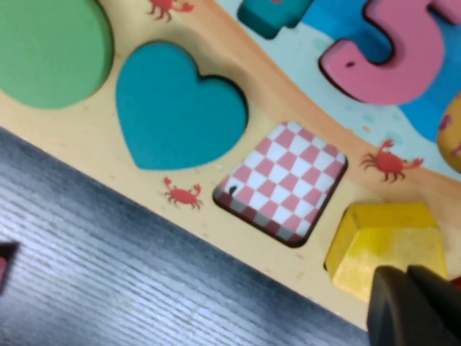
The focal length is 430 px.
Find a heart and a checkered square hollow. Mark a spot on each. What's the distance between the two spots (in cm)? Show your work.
Heart: pixel (181, 118), depth ≈ 12.3 cm
Checkered square hollow: pixel (279, 190), depth ≈ 13.8 cm
Difference across the image ≈ 3.6 cm
Depth difference = 13.8 − 12.3 = 1.5 cm
Distance = √(difference across the image² + depth difference²) = √(3.6² + 1.5²) = 3.9 cm
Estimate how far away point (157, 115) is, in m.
0.12
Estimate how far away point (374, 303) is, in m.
0.11
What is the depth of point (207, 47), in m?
0.12
